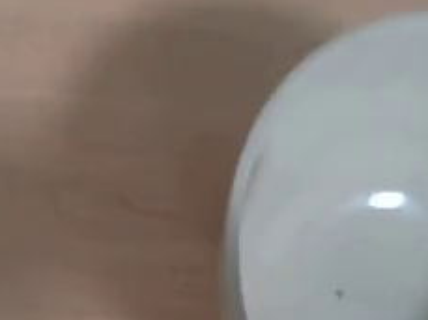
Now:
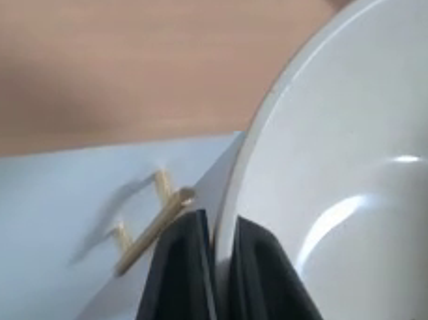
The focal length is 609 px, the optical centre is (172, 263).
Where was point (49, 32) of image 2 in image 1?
out of view
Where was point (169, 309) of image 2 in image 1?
on the gripper
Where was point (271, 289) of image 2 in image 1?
on the gripper
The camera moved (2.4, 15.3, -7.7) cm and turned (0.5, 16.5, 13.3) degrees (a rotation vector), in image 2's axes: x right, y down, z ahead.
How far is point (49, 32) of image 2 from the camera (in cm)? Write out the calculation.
In image 1: out of view, so can't triangulate
Depth by eye ~ 24.0 cm
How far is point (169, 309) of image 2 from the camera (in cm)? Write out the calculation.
In image 1: it moves with the camera, so can't triangulate
Depth by eye ~ 9.4 cm
